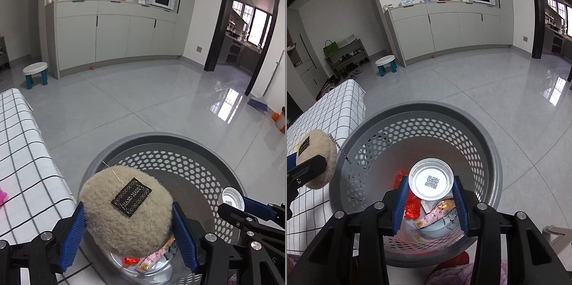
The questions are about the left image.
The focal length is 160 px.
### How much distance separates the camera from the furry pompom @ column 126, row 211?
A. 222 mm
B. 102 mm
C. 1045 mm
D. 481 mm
B

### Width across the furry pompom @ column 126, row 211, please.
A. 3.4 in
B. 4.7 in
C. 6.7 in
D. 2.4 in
D

